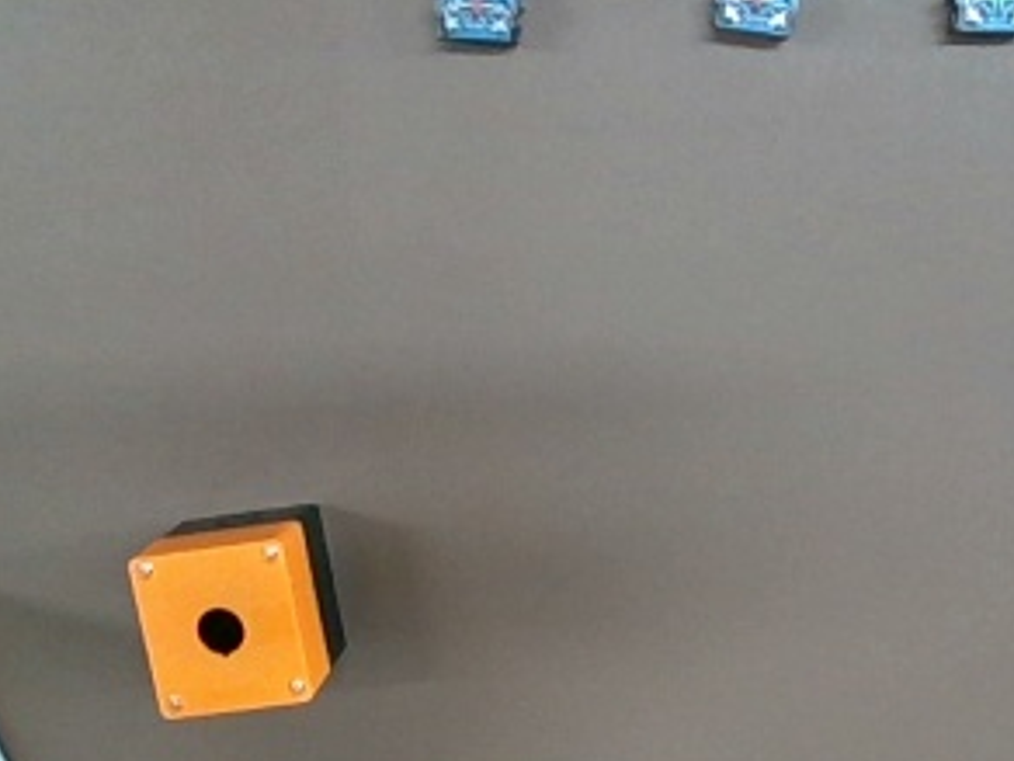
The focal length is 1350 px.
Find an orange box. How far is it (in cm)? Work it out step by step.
Pixel: (241, 616)
Edges: (143, 632), (334, 596)
Size in the image = √((334 - 143)² + (632 - 596)²) = 194 px
Physical size ≈ 8.7 cm
Depth = focal length · physical size / size in the image = 1350 · 8.7 / 194 = 60.5 cm
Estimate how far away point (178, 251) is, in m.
0.645
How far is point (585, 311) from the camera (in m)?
0.645
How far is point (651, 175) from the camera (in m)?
0.633
